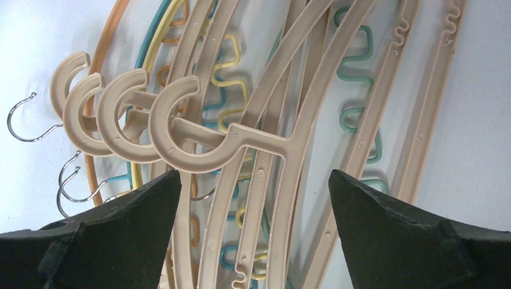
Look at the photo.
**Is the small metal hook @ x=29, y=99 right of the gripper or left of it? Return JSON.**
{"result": "left"}

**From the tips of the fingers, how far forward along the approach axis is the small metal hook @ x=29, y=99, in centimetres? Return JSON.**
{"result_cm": 15.7}

